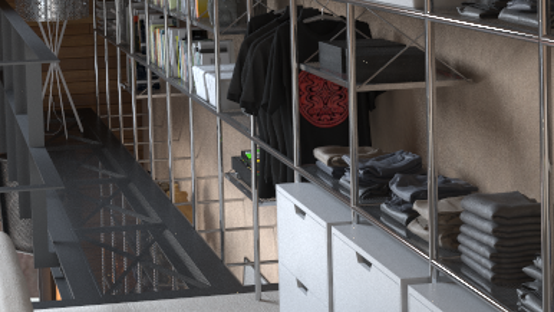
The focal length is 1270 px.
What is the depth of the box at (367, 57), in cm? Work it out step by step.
Edges: (318, 48), (405, 48)
Real size ≈ 26.9 cm
Apparent size = 405 - 318 = 87 px
Distance = focal length * real size / apparent size = 1270 * 26.9 / 87 = 392.7 cm
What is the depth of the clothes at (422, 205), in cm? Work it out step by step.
Edges: (380, 206), (462, 205)
Real size ≈ 21.6 cm
Apparent size = sqrt((462 - 380)^2 + (206 - 205)^2) = 82 px
Distance = focal length * real size / apparent size = 1270 * 21.6 / 82 = 334.5 cm
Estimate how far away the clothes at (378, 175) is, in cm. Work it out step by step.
Edges: (341, 179), (422, 170)
Real size ≈ 24.0 cm
Apparent size = sqrt((422 - 341)^2 + (179 - 170)^2) = 81 px
Distance = focal length * real size / apparent size = 1270 * 24.0 / 81 = 376.3 cm
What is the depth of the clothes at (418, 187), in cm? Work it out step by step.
Edges: (389, 188), (477, 188)
Real size ≈ 23.3 cm
Apparent size = 477 - 389 = 88 px
Distance = focal length * real size / apparent size = 1270 * 23.3 / 88 = 336.3 cm
